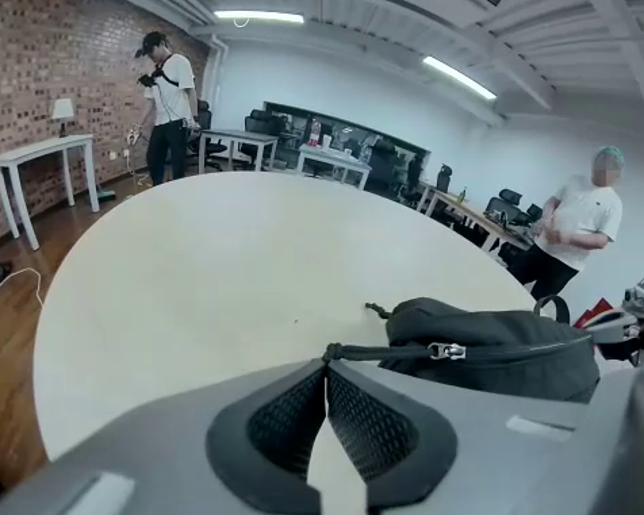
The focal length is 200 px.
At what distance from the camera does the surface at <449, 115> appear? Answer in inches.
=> It's about 128in away.
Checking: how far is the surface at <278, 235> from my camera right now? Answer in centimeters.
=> The depth is 33cm.
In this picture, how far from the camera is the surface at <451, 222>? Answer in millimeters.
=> Maybe 2645mm.
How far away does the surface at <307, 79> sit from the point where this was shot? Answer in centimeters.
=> It's about 309cm away.
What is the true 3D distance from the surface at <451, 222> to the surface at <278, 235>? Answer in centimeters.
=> Looks like 306cm.
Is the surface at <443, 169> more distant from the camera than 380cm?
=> No
